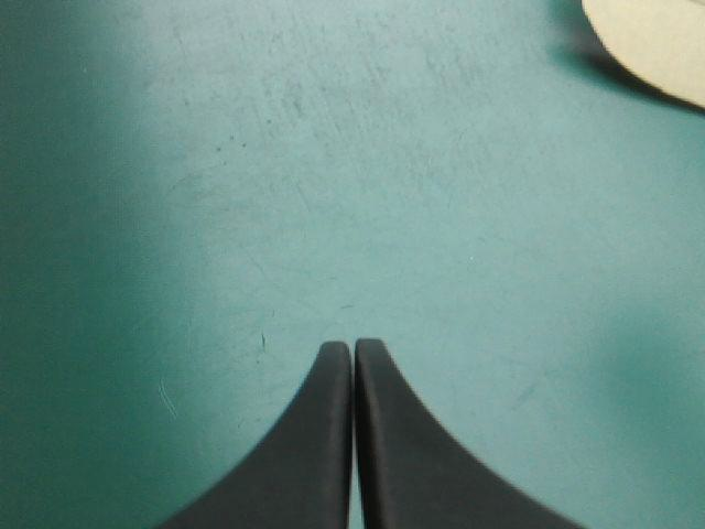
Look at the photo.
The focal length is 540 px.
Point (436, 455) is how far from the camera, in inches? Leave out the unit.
3
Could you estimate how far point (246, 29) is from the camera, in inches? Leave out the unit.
17
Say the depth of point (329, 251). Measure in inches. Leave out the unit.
13
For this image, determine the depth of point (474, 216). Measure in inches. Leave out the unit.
14
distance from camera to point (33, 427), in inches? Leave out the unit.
10
